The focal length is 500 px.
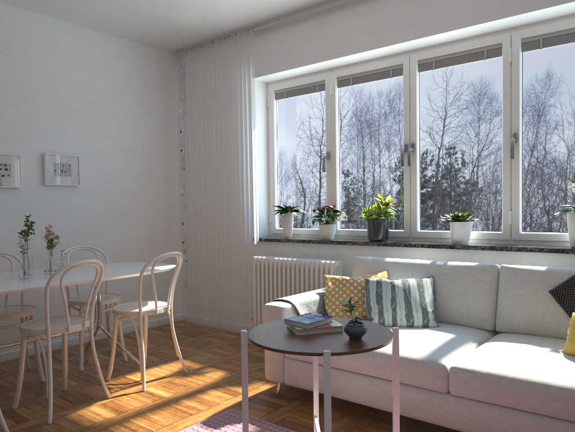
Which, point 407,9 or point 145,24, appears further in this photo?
point 145,24

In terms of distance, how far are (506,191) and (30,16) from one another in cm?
408

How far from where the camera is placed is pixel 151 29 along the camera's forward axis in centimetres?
468

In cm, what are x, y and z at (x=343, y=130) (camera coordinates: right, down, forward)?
(50, -83, 441)

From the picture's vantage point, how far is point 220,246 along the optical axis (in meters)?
4.97

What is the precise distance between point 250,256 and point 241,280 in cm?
28

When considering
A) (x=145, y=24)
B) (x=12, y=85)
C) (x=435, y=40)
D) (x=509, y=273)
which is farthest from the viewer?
(x=145, y=24)

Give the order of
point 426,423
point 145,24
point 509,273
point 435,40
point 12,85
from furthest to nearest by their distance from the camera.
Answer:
1. point 145,24
2. point 12,85
3. point 435,40
4. point 509,273
5. point 426,423

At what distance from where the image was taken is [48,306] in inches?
114

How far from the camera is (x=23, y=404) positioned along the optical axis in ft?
10.3

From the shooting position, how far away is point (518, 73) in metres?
3.46

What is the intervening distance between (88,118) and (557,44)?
3880 mm

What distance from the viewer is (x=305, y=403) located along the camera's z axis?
3.09 m

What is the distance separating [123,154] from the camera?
491 cm

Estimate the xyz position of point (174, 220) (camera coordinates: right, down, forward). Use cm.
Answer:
(-122, -5, 541)

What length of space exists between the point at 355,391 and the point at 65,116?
11.4 feet

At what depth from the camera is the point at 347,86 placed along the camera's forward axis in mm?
4372

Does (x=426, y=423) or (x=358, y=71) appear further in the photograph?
(x=358, y=71)

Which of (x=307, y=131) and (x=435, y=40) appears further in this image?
(x=307, y=131)

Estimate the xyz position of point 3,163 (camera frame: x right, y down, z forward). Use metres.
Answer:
(-2.29, -0.49, 4.01)

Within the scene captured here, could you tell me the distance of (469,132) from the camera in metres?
3.72

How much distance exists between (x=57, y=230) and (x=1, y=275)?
100cm

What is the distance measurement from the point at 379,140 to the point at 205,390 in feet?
7.88
